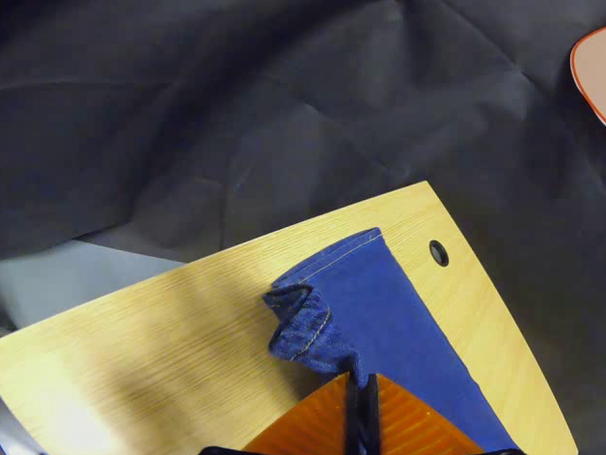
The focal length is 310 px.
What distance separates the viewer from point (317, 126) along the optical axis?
29.73 inches

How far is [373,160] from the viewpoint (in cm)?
76.5

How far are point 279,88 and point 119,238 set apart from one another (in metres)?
0.759

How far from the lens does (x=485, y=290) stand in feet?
1.964

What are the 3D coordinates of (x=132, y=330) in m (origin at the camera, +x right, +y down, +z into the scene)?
(-0.154, 0.097, 0.228)

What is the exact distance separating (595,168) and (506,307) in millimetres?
440

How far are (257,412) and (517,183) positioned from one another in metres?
0.659

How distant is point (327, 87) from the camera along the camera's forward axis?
0.687 metres

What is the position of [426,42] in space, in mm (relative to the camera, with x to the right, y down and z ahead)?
(246, -478, 532)

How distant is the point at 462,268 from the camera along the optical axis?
58.6 cm

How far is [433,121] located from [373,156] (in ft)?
0.618

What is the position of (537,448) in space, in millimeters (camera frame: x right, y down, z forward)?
(518, 603, 380)

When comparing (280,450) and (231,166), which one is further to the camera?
(231,166)

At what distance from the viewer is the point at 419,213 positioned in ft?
1.969

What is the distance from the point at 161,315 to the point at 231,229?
731 millimetres

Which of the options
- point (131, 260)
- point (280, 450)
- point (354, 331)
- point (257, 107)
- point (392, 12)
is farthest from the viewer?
point (131, 260)

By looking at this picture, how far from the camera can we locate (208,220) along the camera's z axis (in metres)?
0.956

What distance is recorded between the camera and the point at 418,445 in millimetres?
70

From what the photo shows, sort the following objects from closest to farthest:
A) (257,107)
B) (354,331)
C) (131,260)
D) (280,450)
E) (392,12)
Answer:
1. (280,450)
2. (354,331)
3. (392,12)
4. (257,107)
5. (131,260)

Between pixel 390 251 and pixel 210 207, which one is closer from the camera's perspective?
pixel 390 251

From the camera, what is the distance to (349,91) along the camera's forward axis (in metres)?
0.686

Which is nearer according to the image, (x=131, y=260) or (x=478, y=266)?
(x=478, y=266)

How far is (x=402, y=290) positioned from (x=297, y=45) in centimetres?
62.0
